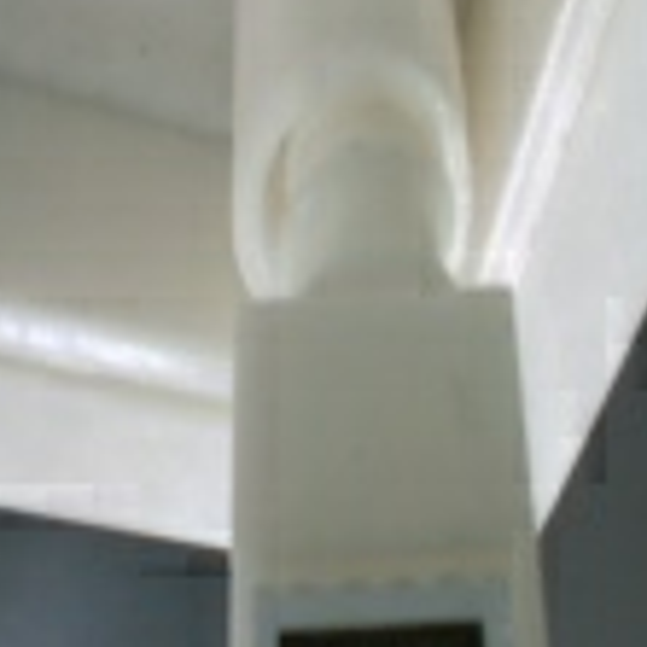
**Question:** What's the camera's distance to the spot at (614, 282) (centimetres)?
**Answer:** 13.2

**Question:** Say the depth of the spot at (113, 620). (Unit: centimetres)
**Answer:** 21.9

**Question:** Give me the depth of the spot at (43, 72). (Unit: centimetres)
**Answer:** 14.4

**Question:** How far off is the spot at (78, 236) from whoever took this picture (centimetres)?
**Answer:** 13.6

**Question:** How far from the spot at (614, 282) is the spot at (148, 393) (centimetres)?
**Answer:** 6.9

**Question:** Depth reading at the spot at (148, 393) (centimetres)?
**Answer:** 13.9

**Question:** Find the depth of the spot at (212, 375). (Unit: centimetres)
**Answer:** 13.7

